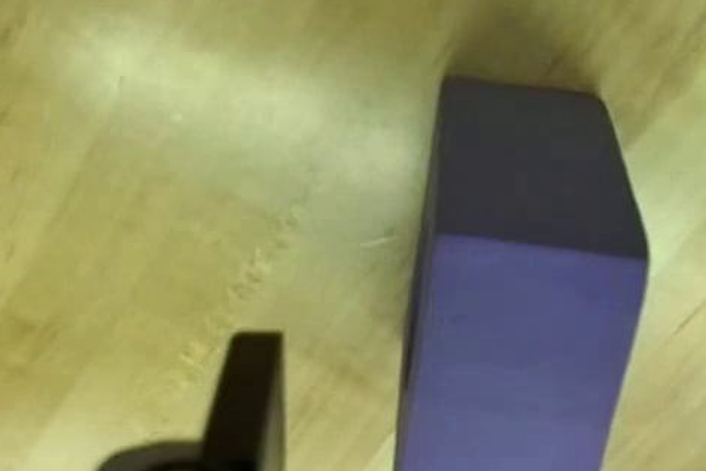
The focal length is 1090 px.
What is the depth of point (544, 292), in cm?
18.0
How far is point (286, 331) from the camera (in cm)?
28.1
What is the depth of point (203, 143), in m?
0.258
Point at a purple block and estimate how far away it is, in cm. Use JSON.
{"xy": [533, 245], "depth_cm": 17.8}
